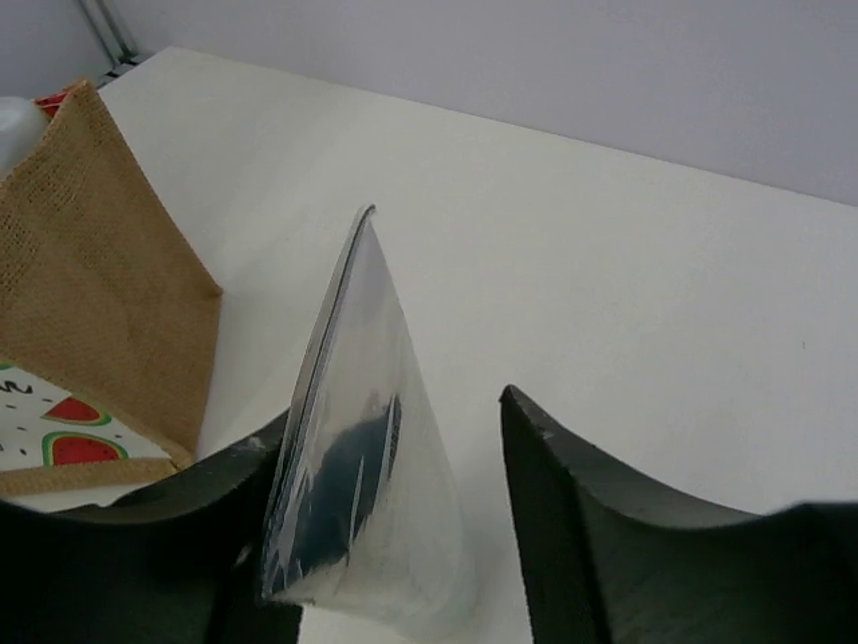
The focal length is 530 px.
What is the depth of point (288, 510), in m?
0.08
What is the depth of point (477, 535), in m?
0.26
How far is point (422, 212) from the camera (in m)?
0.40
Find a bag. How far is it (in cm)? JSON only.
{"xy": [111, 302], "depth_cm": 24.5}
